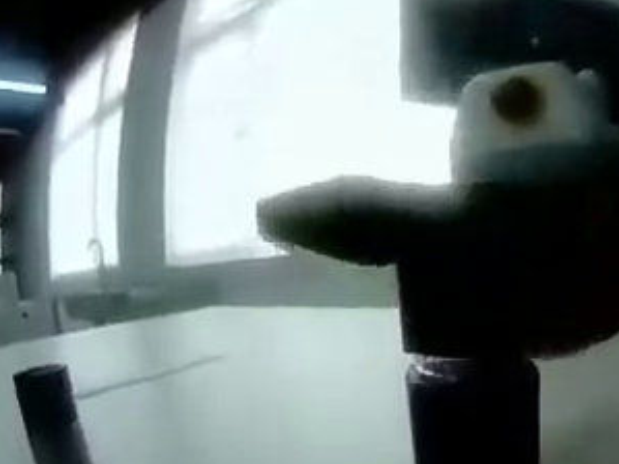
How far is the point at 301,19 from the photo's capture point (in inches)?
70.48

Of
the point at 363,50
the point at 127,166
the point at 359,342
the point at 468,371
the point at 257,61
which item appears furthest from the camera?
the point at 127,166

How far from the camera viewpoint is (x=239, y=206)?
6.283ft

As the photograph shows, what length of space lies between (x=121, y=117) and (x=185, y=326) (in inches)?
93.24

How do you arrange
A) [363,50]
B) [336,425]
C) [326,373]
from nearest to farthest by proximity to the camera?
1. [336,425]
2. [326,373]
3. [363,50]

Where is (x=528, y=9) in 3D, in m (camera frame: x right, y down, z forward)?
(0.478, -0.577, 0.888)

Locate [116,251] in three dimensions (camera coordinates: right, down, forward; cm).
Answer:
(-127.3, 7.0, 266.5)

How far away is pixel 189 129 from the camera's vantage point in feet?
7.256

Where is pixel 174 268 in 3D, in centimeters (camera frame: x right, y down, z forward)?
(-71.3, 15.8, 221.9)

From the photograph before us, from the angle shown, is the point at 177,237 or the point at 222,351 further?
the point at 177,237

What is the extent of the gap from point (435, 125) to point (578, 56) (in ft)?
1.743

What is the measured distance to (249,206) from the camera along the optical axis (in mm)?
1870

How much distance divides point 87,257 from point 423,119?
261.6 centimetres

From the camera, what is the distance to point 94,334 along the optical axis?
94.6 centimetres

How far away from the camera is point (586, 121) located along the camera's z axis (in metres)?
0.161

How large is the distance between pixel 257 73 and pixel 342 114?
1.883 ft

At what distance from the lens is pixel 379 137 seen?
1480mm

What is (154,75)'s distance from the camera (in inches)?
100.34

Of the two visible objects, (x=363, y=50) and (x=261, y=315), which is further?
(x=363, y=50)

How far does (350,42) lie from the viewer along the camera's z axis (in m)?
1.601

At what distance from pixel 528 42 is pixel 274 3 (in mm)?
1403

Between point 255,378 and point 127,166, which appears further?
point 127,166

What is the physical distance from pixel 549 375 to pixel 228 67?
2.075 meters
